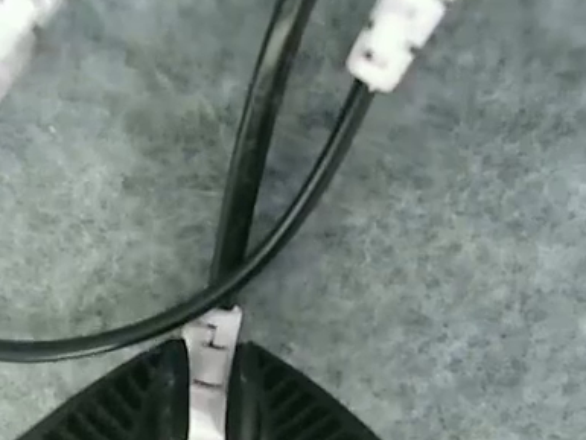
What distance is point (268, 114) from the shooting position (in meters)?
0.110

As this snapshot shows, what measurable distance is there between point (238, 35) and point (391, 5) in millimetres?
24

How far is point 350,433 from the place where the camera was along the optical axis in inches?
3.96

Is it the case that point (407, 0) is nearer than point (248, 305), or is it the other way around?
point (407, 0)

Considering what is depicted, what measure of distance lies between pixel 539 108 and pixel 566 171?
0.039ft

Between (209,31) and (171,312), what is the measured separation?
1.87 inches

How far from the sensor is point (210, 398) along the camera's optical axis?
11.9 cm

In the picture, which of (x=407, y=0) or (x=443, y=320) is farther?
(x=443, y=320)

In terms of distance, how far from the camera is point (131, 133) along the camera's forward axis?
0.113 m

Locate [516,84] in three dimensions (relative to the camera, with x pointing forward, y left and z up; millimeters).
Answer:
(114, -35, 21)

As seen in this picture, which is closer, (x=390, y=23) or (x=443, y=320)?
(x=390, y=23)

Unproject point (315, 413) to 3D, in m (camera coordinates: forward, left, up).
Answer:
(0.104, -0.003, -0.029)

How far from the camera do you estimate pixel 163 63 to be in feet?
0.359

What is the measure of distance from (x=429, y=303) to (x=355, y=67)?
4.5cm

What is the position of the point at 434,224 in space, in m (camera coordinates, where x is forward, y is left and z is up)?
(0.121, -0.024, -0.001)

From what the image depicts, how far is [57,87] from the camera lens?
0.360 feet

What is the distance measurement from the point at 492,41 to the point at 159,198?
58mm

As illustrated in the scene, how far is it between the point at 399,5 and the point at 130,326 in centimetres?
6.8

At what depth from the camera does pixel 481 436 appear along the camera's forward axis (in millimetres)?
134

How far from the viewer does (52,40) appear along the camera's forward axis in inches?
4.22

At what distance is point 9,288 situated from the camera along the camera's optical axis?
12.0cm
